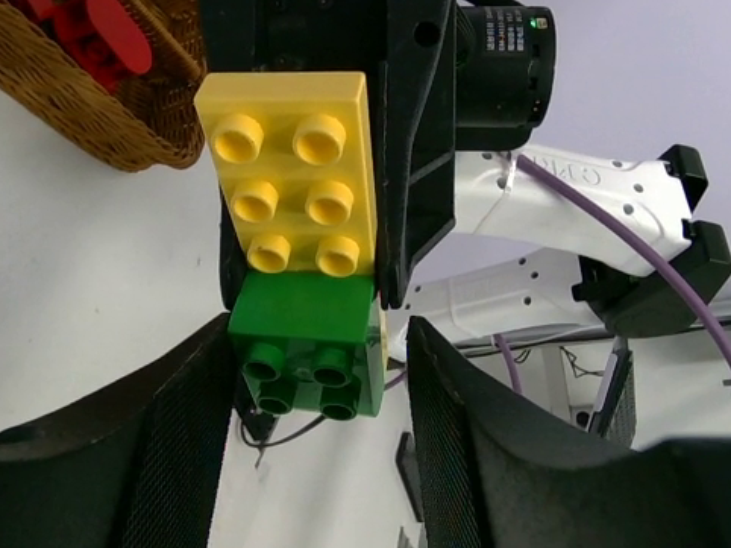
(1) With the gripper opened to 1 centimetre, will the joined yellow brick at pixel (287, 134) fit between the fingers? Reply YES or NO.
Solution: NO.
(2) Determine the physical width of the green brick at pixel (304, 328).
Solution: 3.2 centimetres.
